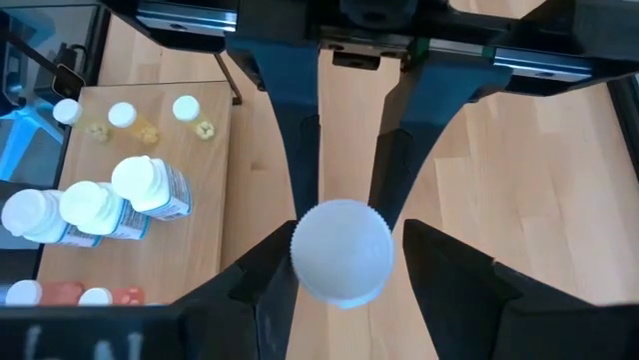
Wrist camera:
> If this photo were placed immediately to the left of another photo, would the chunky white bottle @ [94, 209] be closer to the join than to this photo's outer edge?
no
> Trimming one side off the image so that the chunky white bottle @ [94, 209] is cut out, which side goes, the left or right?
left
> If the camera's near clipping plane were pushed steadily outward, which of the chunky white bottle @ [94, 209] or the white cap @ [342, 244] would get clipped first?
the white cap
